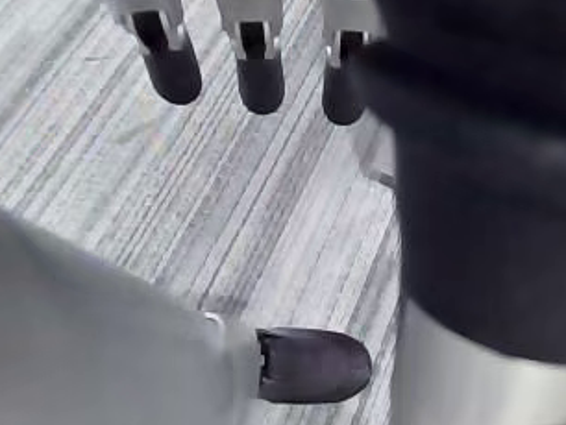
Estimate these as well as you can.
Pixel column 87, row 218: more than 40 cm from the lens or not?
yes
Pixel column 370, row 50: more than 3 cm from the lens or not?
yes
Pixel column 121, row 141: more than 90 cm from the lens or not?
no
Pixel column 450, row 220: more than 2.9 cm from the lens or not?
yes
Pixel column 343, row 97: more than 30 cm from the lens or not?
no
